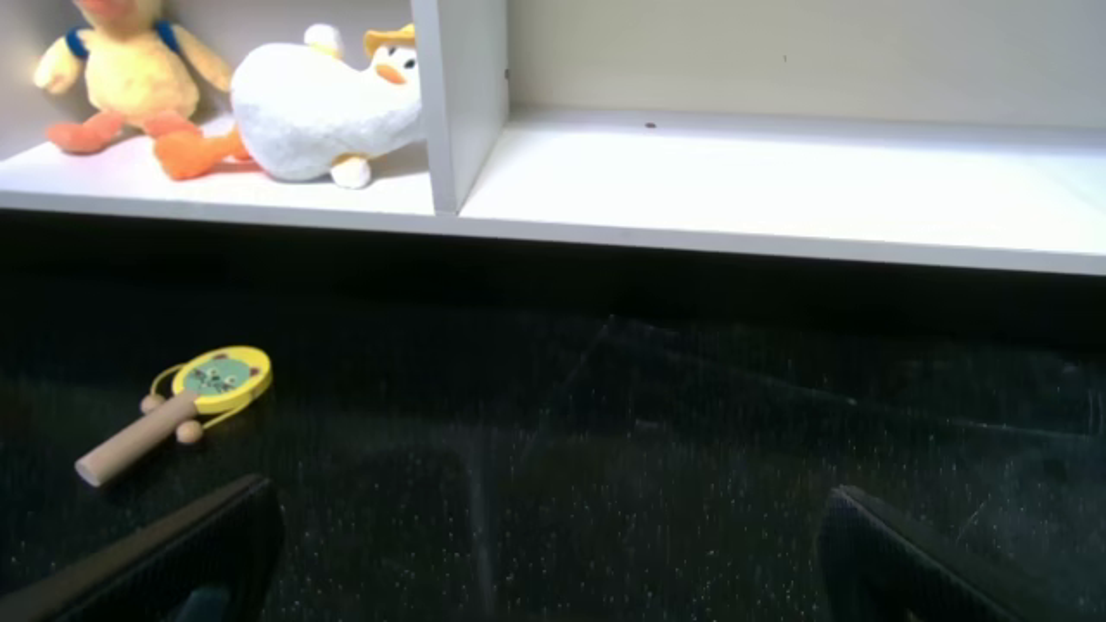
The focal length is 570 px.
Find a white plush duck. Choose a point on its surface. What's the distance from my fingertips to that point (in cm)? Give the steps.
Where the fingertips would meet: pixel (551, 490), depth ≈ 9.9 cm
White plush duck: pixel (329, 114), depth ≈ 30.7 cm
Ahead = object depth - fingertip depth = 30.7 - 9.9 = 20.8 cm
Right of the fingertips ≈ -12.0 cm
Down from the fingertips ≈ -14.0 cm
Total distance = √(ahead² + right² + down²) = √(20.8² + (-12.0)² + (-14.0)²) = 27.8 cm
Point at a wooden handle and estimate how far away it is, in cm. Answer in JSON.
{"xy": [125, 448], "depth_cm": 27.4}
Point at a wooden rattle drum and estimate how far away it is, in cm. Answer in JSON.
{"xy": [225, 379], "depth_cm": 31.7}
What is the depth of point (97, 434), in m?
0.300
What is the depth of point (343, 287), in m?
0.410
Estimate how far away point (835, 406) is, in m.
0.319
